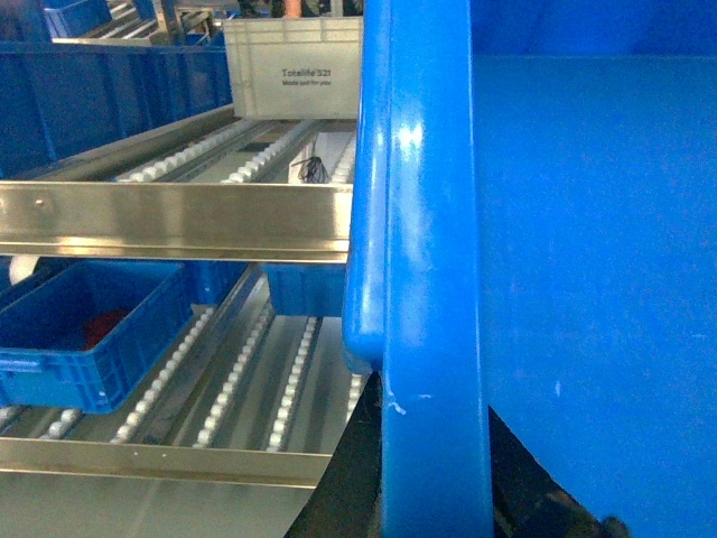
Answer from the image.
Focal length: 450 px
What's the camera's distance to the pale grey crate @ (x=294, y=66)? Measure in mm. around 1056 millimeters
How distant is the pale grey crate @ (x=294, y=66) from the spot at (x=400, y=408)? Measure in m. around 1.133 meters
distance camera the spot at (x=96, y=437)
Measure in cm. around 95.3 centimeters
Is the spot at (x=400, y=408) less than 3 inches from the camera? yes
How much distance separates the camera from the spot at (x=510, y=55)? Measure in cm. around 26.5 centimeters
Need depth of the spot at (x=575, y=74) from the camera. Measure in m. around 0.260 meters
